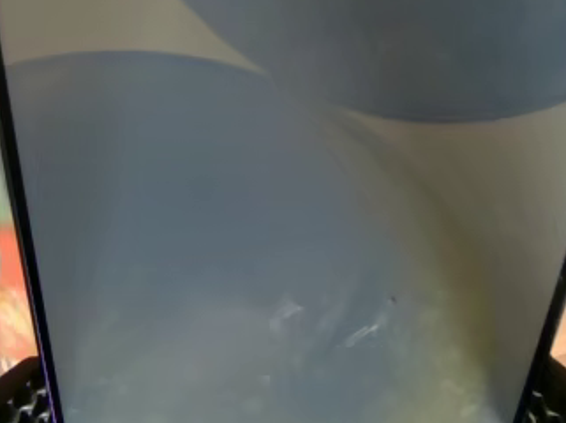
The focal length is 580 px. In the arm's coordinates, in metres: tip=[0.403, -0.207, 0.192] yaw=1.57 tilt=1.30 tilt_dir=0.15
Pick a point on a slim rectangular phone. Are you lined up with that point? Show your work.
Slim rectangular phone: at (314, 85)
Spot straight below the gripper: (265, 389)
Gap right in the image ≈ 0.029 m
Gap up in the image ≈ 0.022 m
Image right, in the arm's axes = (cos(yaw), sin(yaw)) = (cos(1.57), sin(1.57)) = (0.001, 1.000)
Image up, in the arm's axes = (-sin(yaw), cos(yaw)) = (-1.000, 0.001)
Move = gap right · image right + gap up · image up = 0.029 · (0.001, 1.000) + 0.022 · (-1.000, 0.001) = (-0.022, 0.029) m
New position = tip + move = (0.403, -0.207) + (-0.022, 0.029) = (0.381, -0.178) m
Distance to move = √((-0.022)² + 0.029²) = 0.036 m
Lined up (within 0.02 m)? 0.036 ≥ 0.02, so no
